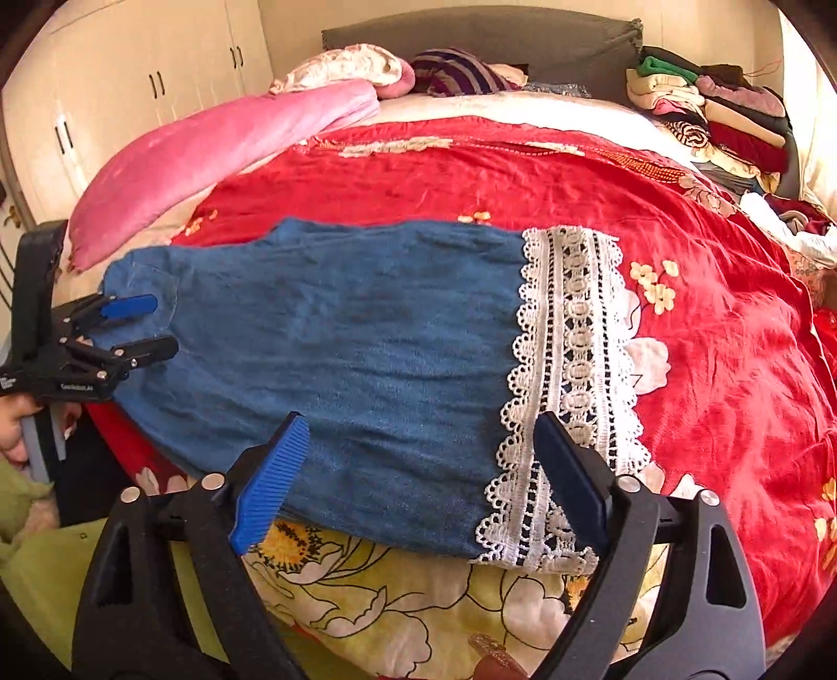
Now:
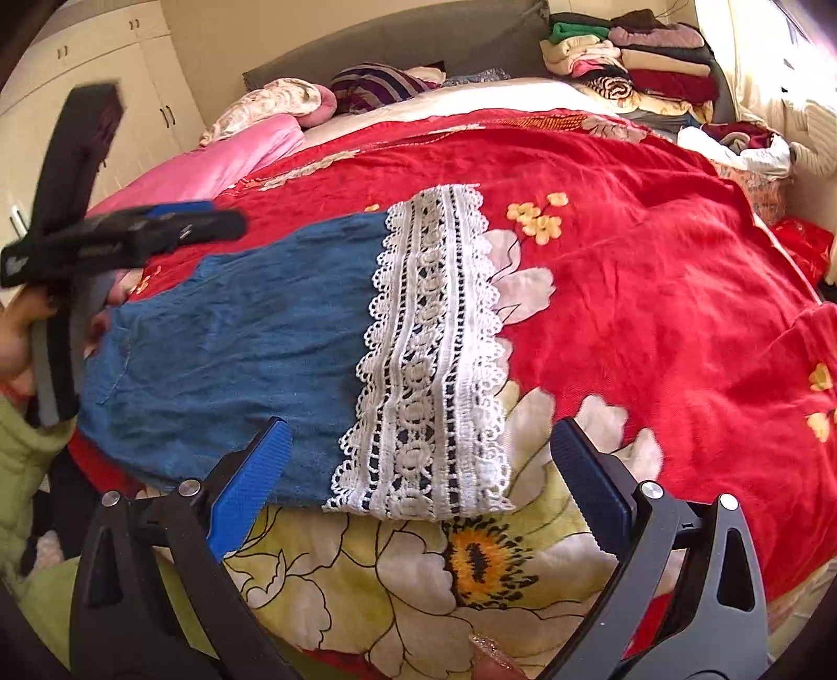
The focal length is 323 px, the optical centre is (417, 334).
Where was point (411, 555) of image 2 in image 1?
[535, 601]
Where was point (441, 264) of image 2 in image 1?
[589, 321]
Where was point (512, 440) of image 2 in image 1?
hidden
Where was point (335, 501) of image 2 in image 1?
[488, 556]
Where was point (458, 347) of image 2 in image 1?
[611, 418]
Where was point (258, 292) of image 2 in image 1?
[362, 284]
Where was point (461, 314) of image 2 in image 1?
[607, 381]
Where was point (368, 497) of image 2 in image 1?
[523, 555]
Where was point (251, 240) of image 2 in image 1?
[338, 212]
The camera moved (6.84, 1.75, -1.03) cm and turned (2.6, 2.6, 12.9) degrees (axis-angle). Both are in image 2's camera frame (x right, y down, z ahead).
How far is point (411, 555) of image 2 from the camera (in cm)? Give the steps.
Match in image 1: (535, 601)
Lens distortion: too large to triangulate
Depth by eye ≈ 9.8 cm
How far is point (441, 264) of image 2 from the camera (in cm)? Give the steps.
Match in image 1: (589, 321)
Lens distortion: too large to triangulate
Depth by eye ≈ 17.0 cm
